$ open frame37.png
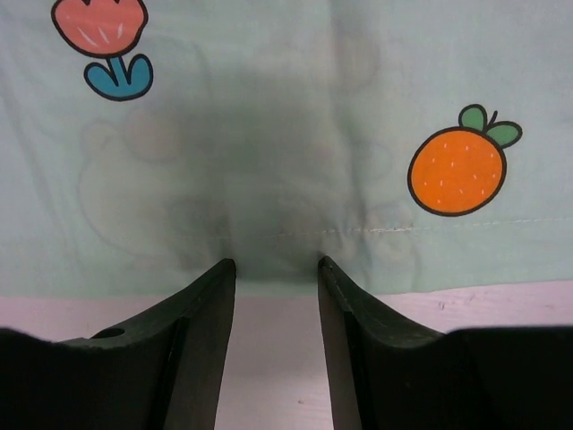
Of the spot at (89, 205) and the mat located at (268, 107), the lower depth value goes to the mat located at (268, 107).
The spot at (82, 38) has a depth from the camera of 13cm.
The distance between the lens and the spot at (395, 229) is 14cm.
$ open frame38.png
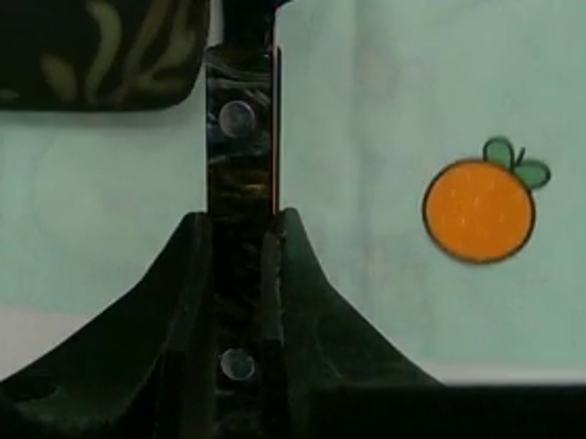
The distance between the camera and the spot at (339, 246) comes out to 28cm.
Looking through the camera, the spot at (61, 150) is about 29cm away.
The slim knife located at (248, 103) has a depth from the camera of 13cm.
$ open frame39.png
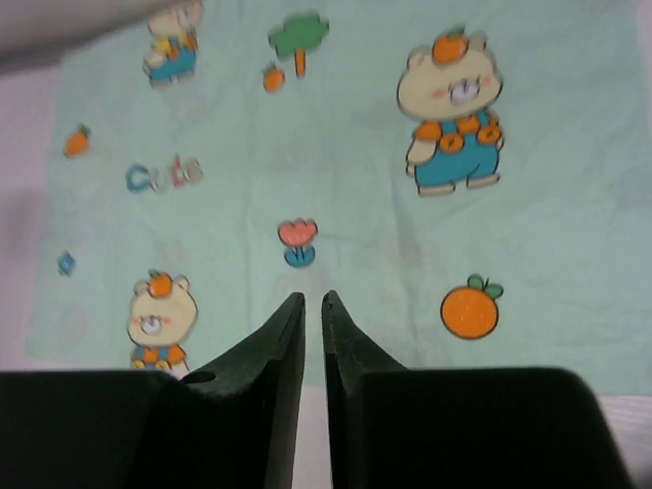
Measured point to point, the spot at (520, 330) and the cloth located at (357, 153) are 16cm apart.
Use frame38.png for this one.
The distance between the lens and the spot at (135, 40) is 26cm.
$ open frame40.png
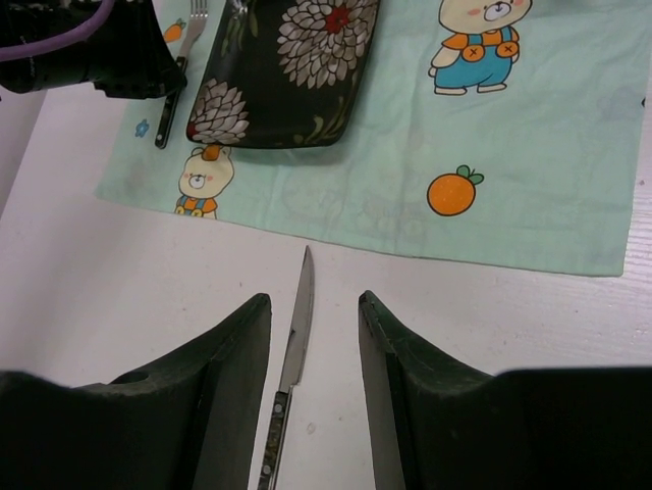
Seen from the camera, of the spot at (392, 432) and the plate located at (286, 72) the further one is the plate located at (286, 72).
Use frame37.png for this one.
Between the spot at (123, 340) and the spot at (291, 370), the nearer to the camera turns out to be the spot at (123, 340).
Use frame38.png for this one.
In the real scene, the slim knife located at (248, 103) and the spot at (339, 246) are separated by 15cm, point to point.
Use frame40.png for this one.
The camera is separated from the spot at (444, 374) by 7cm.
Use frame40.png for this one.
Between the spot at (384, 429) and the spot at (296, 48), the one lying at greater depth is the spot at (296, 48).
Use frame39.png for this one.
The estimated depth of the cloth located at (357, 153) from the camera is 29cm.
